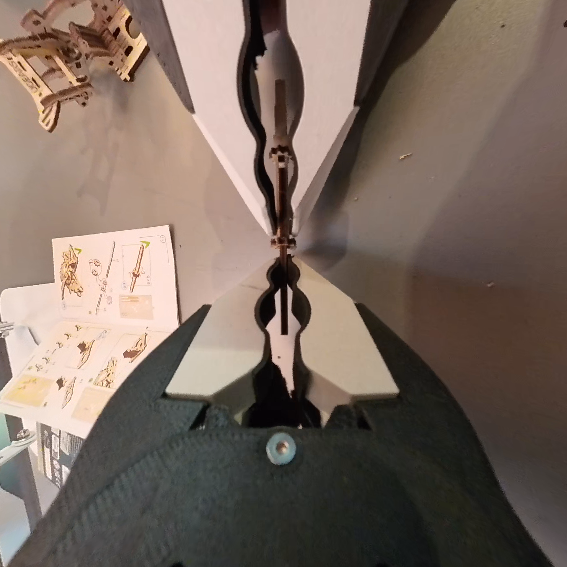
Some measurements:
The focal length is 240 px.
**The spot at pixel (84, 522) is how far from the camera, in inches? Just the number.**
1.6

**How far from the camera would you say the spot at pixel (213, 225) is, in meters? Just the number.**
0.181

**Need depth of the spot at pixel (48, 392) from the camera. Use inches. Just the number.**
8.1

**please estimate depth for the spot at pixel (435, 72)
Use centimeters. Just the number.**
12.2

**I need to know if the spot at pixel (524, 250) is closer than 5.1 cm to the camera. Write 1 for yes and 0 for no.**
0

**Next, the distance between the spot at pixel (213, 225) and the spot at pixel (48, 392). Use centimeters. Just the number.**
20.7

